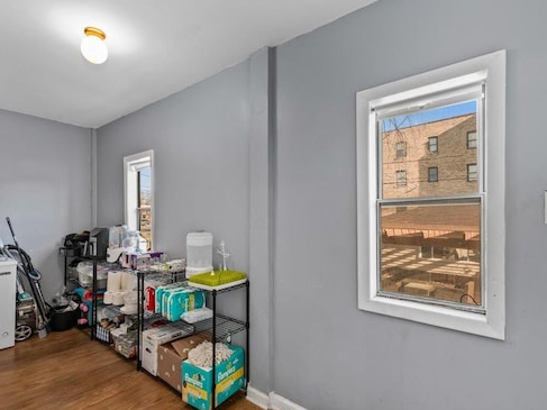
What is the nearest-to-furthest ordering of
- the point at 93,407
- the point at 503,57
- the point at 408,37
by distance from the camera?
the point at 503,57 → the point at 408,37 → the point at 93,407

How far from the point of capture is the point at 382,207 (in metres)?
1.82

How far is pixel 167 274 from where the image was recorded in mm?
2690

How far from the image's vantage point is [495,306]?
1.40 m

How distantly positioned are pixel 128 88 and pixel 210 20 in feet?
4.49

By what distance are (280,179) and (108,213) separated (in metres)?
2.78

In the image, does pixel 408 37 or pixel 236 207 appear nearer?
pixel 408 37

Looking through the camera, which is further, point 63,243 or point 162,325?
point 63,243

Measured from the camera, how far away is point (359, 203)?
179 cm

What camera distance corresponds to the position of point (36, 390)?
213 centimetres

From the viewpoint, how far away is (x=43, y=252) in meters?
3.53

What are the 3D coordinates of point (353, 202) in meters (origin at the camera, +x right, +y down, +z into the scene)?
(0.47, -0.01, 1.83)

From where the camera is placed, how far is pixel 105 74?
8.35 feet

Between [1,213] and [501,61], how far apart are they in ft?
15.0

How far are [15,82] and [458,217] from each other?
368 cm

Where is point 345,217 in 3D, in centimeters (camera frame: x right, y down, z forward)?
(43, 8, 186)

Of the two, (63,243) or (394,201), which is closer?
(394,201)

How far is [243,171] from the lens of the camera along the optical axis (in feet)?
7.81

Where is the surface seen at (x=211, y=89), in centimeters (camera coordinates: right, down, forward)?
(-55, -101, 263)

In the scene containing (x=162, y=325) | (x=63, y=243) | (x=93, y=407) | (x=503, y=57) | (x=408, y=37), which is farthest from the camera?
(x=63, y=243)

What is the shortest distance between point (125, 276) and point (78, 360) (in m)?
0.84

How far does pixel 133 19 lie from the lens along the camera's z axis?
183 centimetres

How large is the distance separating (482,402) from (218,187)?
6.93 ft
